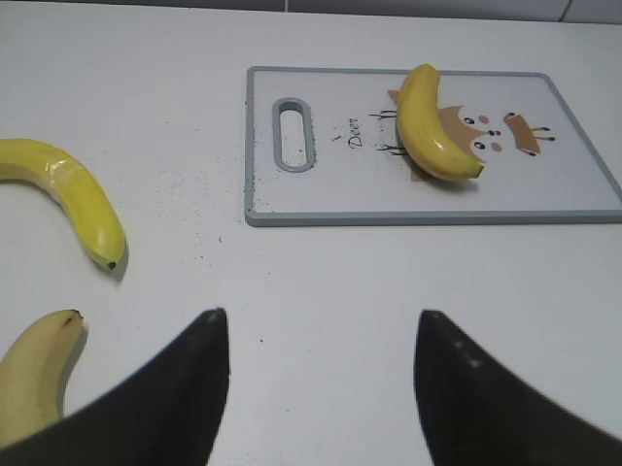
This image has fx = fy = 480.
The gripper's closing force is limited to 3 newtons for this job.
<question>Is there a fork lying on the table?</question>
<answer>No, there isn't.</answer>
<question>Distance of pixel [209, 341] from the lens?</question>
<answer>9.9 centimetres</answer>
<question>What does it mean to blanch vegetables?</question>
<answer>Boil briefly, then cool in ice water</answer>
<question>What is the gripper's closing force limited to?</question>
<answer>3 newtons</answer>
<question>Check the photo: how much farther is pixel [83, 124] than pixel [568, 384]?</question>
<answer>13.9 centimetres</answer>
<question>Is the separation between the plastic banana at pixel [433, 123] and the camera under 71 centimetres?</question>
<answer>yes</answer>
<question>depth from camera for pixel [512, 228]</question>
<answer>42.6 centimetres</answer>
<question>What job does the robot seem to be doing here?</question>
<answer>It seems to be moving bananas onto a cutting board.</answer>
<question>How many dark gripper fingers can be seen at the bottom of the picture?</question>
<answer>Two</answer>
